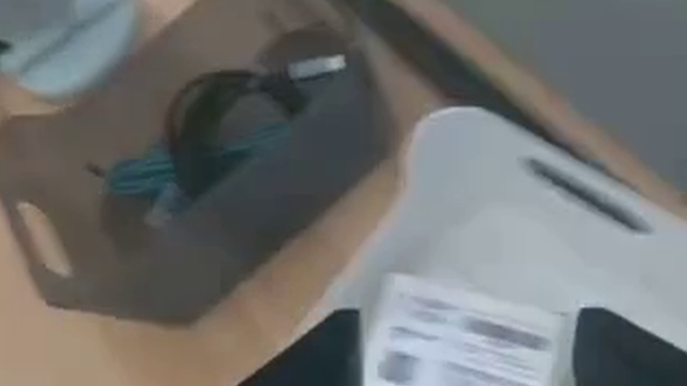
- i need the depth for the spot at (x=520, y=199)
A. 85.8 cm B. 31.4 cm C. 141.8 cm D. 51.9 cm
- B
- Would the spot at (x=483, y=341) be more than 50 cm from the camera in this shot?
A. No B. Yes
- A
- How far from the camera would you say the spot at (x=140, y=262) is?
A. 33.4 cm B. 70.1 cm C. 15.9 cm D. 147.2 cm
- A
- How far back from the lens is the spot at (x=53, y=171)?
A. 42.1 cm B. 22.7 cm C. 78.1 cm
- A
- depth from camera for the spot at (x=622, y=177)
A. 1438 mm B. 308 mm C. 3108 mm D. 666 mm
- B
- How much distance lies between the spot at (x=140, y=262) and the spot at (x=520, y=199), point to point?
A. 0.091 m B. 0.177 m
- B
